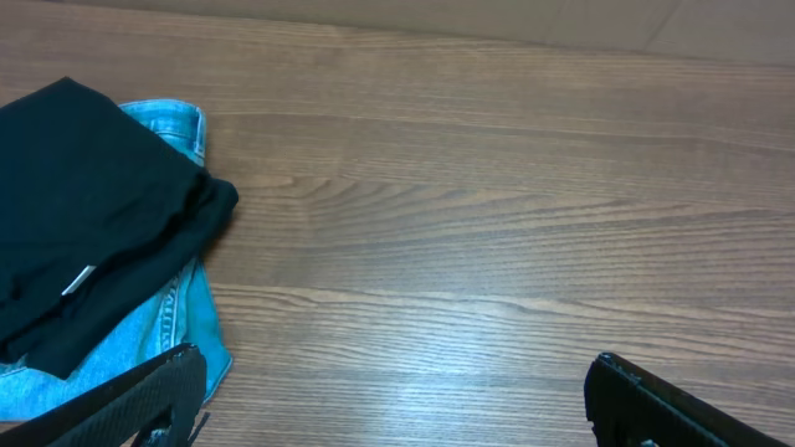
What left-right shift would put the TCP in line with the light blue garment seen at (175, 318)? Round it.
7 in left
The dark garment seen at (114, 206) sits on which side of the fingers, left or right?
left
i need the depth for the light blue garment seen at (175, 318)
Round it.
approximately 13 in
How far does the dark garment seen at (114, 206) lie from the point of view of this shot? Round it.
approximately 13 in
